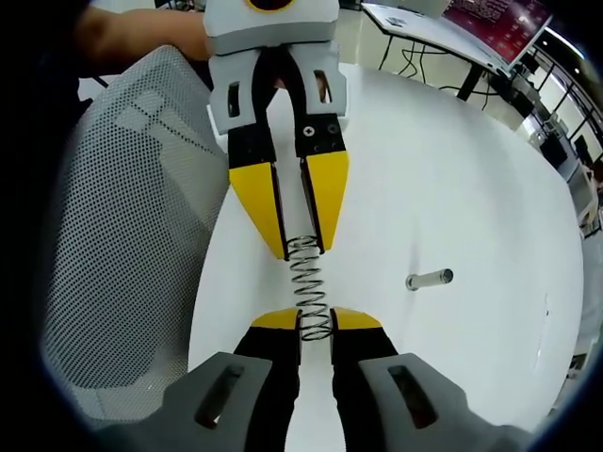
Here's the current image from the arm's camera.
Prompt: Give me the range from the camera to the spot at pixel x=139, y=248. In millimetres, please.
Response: 143 mm

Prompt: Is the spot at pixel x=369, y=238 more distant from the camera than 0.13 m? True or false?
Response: True

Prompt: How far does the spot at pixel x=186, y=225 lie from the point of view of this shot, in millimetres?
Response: 198 mm

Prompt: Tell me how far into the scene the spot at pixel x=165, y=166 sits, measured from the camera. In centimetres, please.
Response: 16.3 cm

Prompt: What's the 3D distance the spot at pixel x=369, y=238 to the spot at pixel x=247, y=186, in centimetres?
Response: 13.1 cm

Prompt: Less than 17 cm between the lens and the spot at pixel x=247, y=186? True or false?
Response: True

